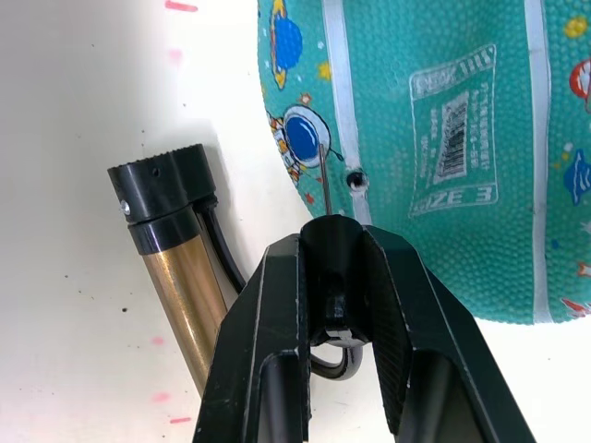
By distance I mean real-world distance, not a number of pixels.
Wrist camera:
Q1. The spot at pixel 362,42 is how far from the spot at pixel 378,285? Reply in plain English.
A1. From the spot at pixel 378,285 to the spot at pixel 362,42 it is 7.0 cm.

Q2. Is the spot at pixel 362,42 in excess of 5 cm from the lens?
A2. Yes.

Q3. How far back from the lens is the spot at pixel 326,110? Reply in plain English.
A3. The depth of the spot at pixel 326,110 is 11.1 cm.

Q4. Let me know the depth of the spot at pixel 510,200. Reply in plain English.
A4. The camera depth at the spot at pixel 510,200 is 10.7 cm.

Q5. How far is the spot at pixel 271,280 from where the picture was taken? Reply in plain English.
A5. The estimated depth of the spot at pixel 271,280 from the camera is 7.3 cm.

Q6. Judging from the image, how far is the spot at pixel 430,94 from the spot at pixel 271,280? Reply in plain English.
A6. The actual distance between the spot at pixel 430,94 and the spot at pixel 271,280 is close to 7.7 cm.

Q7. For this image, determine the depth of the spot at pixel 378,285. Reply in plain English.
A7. The photo places the spot at pixel 378,285 at a depth of 7.8 cm.

